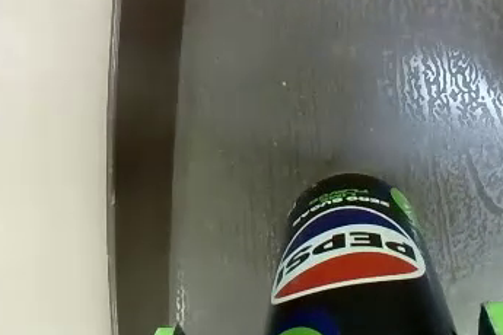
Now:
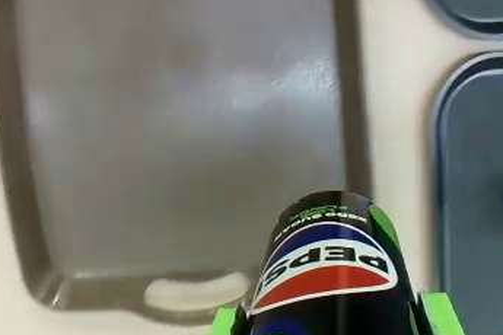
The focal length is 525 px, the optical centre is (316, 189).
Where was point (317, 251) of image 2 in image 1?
moved
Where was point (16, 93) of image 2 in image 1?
[160, 285]
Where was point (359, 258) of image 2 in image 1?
moved
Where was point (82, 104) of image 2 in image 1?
hidden
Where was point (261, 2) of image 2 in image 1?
out of view
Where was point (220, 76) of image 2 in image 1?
out of view
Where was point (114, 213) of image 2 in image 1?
out of view
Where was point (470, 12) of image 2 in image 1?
out of view
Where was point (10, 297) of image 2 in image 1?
out of view
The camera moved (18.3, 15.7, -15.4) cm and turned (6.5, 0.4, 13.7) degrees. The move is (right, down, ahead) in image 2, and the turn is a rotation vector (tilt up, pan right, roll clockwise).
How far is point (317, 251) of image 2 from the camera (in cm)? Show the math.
Match in image 1: it moved, so can't triangulate
Depth ≈ 14.5 cm
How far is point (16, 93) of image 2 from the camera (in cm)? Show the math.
Match in image 1: (160, 285)
Lens distortion: too large to triangulate
Depth ≈ 36.6 cm
